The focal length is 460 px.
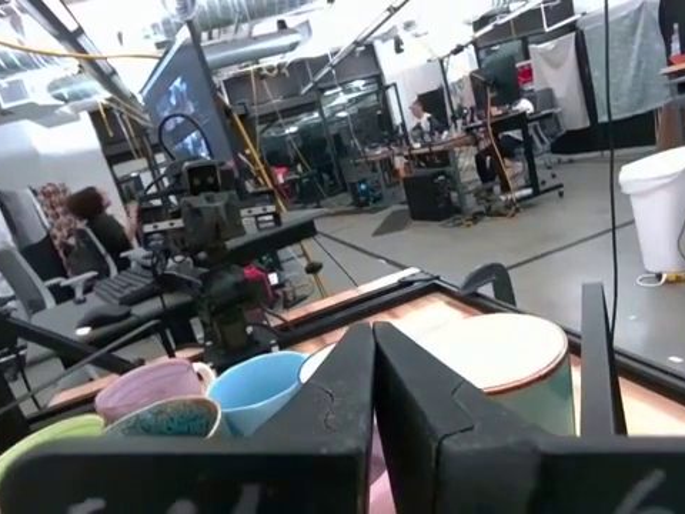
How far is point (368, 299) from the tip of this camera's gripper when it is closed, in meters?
0.785

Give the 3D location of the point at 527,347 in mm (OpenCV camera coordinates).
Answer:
(99, 49, 249)

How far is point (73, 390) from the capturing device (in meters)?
0.838

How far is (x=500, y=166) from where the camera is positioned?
434.7 centimetres

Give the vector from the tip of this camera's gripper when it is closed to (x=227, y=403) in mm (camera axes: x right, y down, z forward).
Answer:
(-106, 105, 280)

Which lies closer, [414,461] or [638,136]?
[414,461]

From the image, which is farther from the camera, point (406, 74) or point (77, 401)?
point (406, 74)

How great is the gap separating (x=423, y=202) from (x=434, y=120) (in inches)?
39.38

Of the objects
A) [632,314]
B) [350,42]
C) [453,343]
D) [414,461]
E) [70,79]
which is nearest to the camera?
[414,461]

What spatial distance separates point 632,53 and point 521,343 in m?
5.607

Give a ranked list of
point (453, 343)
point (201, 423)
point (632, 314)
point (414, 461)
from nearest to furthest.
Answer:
1. point (414, 461)
2. point (453, 343)
3. point (201, 423)
4. point (632, 314)

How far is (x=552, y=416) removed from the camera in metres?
0.242

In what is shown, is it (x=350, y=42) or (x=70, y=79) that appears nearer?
(x=70, y=79)

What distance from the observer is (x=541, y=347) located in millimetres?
248

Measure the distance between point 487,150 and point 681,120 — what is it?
1503 millimetres

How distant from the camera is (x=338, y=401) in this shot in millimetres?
66

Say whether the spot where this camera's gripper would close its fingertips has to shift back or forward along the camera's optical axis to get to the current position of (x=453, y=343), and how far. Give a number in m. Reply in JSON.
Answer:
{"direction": "forward", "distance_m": 0.174}

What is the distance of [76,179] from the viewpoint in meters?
4.832

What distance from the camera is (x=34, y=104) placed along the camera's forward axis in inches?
178.38

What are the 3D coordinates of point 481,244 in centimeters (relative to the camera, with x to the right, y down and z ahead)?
(109.2, -9.4, 365.2)

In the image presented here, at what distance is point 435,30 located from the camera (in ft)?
17.836

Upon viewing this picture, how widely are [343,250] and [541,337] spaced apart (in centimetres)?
419.9

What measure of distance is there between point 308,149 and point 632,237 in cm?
360.6

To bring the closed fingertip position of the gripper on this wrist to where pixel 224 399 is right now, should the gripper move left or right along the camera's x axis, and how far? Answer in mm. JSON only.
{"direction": "left", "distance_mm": 109}

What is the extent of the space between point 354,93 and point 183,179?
5.262 metres

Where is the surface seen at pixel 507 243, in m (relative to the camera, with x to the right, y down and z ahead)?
(1.247, -0.102, 3.520)

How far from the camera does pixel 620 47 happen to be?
15.468 feet
